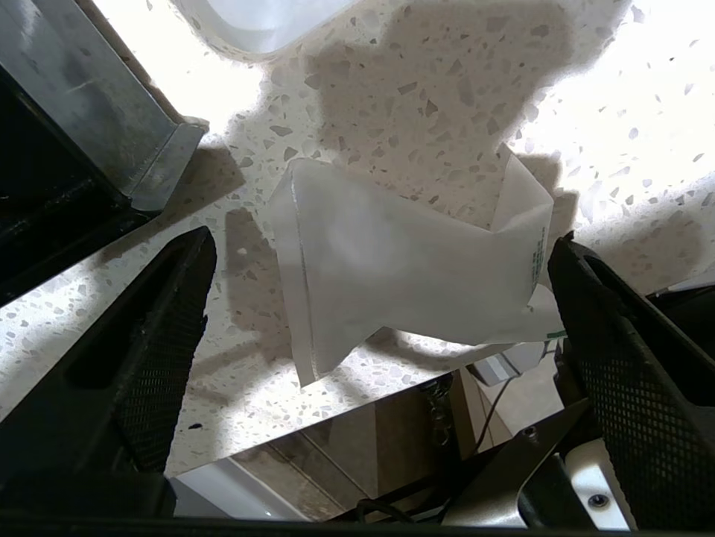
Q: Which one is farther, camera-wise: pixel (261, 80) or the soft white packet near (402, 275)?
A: the soft white packet near (402, 275)
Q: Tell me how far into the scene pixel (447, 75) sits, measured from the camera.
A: 12.9 centimeters
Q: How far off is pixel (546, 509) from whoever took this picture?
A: 28.5 centimeters
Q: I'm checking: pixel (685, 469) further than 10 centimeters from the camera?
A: no
